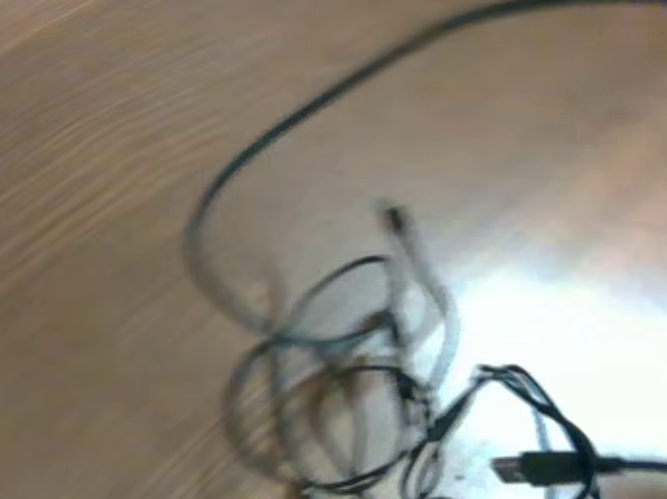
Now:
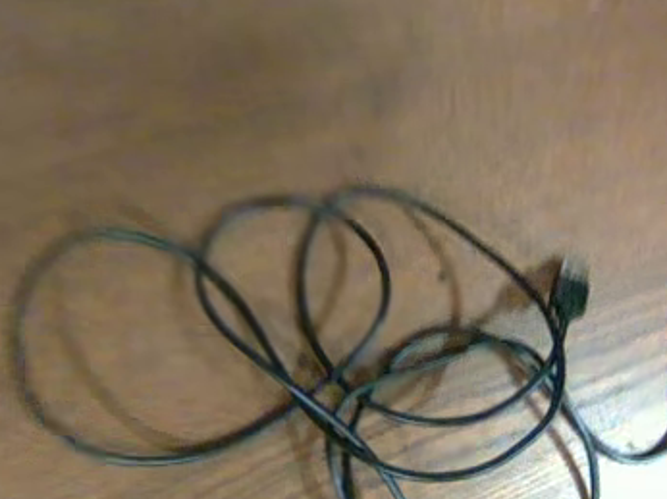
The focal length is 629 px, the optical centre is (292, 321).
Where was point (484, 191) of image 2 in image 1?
[282, 229]
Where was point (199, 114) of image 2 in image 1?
[72, 235]
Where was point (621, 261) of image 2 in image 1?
[382, 248]
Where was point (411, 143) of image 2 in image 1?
[224, 211]
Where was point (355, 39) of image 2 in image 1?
[166, 146]
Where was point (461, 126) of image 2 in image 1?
[255, 188]
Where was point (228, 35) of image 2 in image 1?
[75, 170]
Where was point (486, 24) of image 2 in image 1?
[255, 107]
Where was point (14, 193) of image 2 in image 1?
out of view
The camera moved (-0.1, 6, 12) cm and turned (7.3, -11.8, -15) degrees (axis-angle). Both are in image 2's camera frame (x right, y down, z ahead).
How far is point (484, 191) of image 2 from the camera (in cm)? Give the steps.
In image 1: (282, 229)
Lens distortion: small
Corrected for the turn = (282, 229) rotated by (-7.3, 11.8, 15) degrees = (425, 326)
Disparity in y = 326 - 191 = 135 px
Pixels from centre = 326 - 321 = 5 px
Depth = (focal length × move down - pixels from centre × move ahead) / disparity = (629 × 6 - 5 × 12) / 135 = (3774 - 60) / 135 = 3714 / 135 = 27.5 cm
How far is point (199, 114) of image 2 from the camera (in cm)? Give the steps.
In image 1: (72, 235)
Lens distortion: small
Corrected for the turn = (72, 235) rotated by (-7.3, 11.8, 15) degrees = (228, 283)
Disparity in y = 283 - 114 = 169 px
Pixels from centre = 283 - 321 = -38 px
Depth = (focal length × move down - pixels from centre × move ahead) / disparity = (629 × 6 - (-38) × 12) / 169 = (3774 - (-456)) / 169 = 4230 / 169 = 25.0 cm
